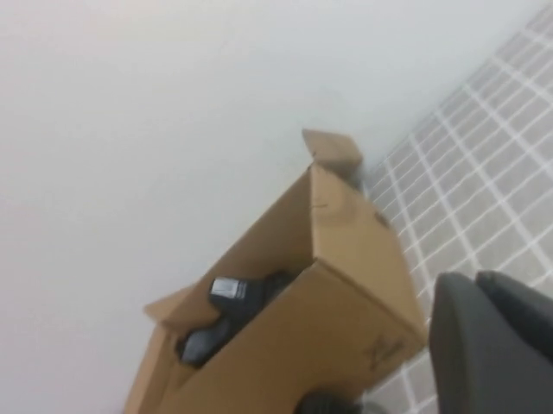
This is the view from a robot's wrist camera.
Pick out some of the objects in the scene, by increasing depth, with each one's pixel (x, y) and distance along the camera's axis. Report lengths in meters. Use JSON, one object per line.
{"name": "cardboard box", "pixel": [352, 315], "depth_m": 0.426}
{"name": "black object", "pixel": [238, 301], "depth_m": 0.594}

